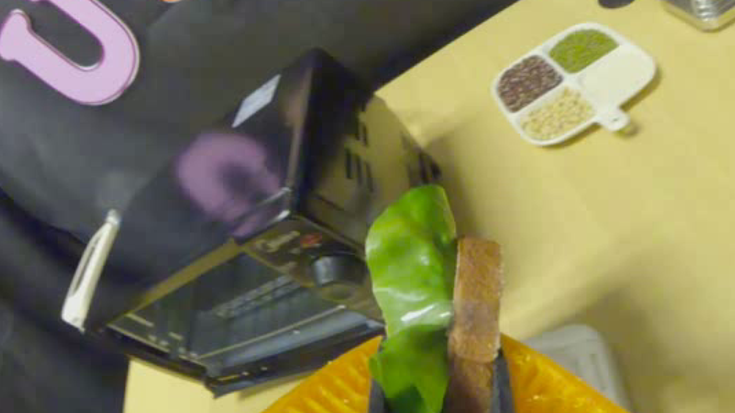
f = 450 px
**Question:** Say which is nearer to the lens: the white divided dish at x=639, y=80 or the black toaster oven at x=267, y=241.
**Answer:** the black toaster oven

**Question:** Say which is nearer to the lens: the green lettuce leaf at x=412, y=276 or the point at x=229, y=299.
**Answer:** the green lettuce leaf at x=412, y=276

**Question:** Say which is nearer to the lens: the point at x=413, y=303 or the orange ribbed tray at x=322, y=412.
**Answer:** the orange ribbed tray at x=322, y=412

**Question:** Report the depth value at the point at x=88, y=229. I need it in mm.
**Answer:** 953 mm

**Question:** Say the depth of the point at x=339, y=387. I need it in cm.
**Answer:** 11.3 cm

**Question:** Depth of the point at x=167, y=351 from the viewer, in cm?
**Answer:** 41.5 cm

